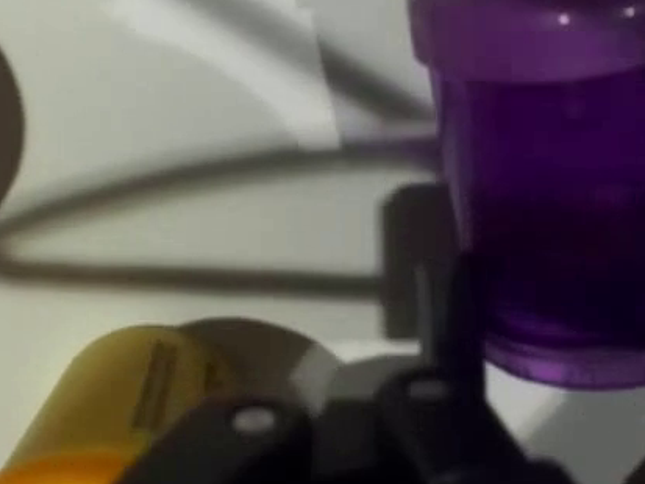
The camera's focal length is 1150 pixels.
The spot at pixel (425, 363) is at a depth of 0.131 m.
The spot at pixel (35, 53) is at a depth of 0.192 m.
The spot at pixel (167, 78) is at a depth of 0.193 m.
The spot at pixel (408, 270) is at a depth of 0.206 m.
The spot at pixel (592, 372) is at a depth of 0.155 m.
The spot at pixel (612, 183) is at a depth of 0.146 m.
